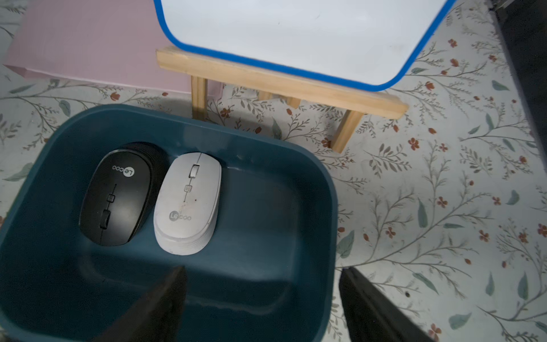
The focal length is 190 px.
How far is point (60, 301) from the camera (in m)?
0.148
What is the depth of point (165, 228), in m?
0.178
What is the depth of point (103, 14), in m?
0.251
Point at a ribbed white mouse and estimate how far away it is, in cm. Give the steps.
Location: (187, 203)
Edge pixels: (156, 200), (217, 206)
Apparent size = √((217 − 156)² + (206 − 200)²) = 61 px
Physical size ≈ 5.8 cm
Depth = focal length × physical size ÷ apparent size = 190 × 5.8 ÷ 61 = 18.1 cm
